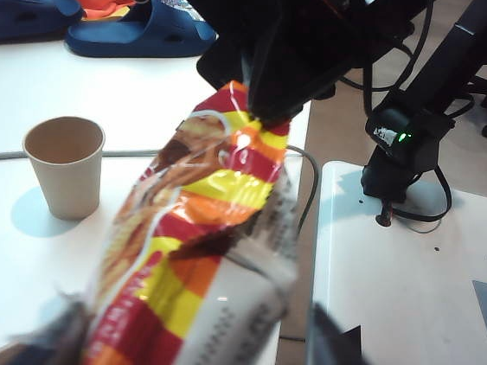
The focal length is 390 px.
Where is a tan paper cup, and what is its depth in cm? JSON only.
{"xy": [62, 146], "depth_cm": 42.2}
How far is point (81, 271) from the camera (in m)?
0.386
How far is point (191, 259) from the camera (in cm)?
10.3
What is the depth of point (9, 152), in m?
0.485
